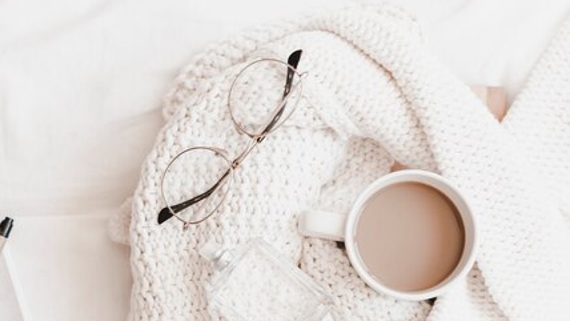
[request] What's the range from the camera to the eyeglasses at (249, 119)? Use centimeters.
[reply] around 74.2 centimeters
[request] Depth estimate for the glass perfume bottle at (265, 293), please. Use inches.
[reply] around 29.0 inches
